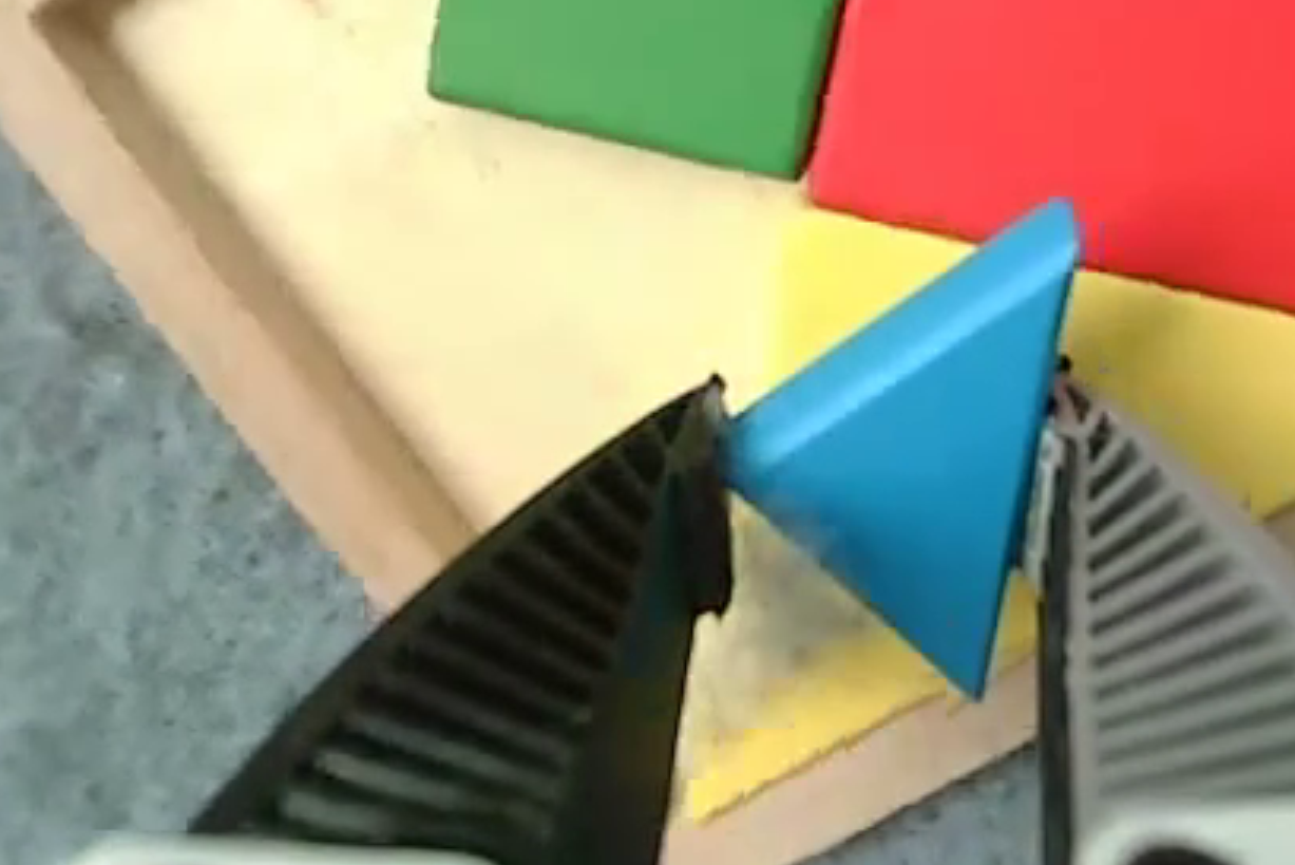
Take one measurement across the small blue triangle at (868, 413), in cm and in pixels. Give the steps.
Actual span ≈ 2.3 cm
Edge pixels: (773, 392), (1036, 452)
Span in pixels = √((1036 − 773)² + (452 − 392)²) = 270 px
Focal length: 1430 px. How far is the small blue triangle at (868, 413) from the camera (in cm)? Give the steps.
Depth = focal length × actual span ÷ span in pixels = 1430 × 2.3 ÷ 270 = 12.2 cm
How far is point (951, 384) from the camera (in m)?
0.114
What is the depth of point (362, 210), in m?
0.142
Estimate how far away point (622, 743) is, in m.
0.095
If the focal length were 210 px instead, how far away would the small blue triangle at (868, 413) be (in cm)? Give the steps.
Depth = focal length × actual span ÷ span in pixels = 210 × 2.3 ÷ 270 = 1.8 cm
